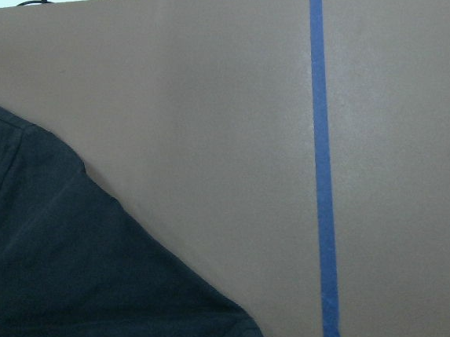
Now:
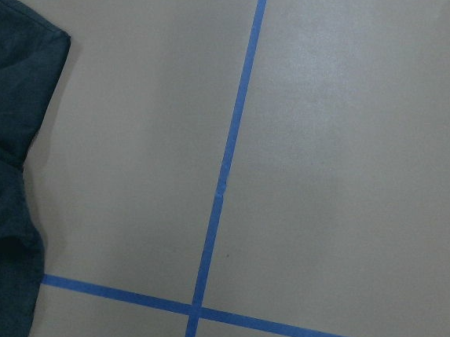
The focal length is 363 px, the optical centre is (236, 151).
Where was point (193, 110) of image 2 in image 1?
[268, 213]
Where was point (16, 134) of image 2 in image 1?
out of view
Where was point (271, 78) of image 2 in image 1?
[388, 129]
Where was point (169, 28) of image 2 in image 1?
[198, 88]
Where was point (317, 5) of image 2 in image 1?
[422, 4]
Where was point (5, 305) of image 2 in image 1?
out of view
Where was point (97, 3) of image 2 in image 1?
[85, 76]
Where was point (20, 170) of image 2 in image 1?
out of view
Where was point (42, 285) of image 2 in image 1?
out of view
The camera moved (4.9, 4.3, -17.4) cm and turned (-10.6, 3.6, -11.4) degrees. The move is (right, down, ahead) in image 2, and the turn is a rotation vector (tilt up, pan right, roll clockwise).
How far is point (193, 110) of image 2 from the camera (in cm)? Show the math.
In image 1: (268, 213)
Lens distortion: small
Corrected for the turn = (268, 213) rotated by (10.6, -3.6, 11.4) degrees = (239, 148)
Shift in x = 239 − 193 = 46 px
Pixels from centre = 239 − 236 = 3 px
Depth = (focal length × move right − pixels from centre × move ahead) ÷ shift = (363 × 4.9 − 3 × (-17.4)) ÷ 46 = (1778.7 − (-52.2)) ÷ 46 = 1830.9 ÷ 46 = 39.8 cm
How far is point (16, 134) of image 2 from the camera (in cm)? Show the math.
In image 1: out of view, so can't triangulate
Depth ≈ 39.1 cm
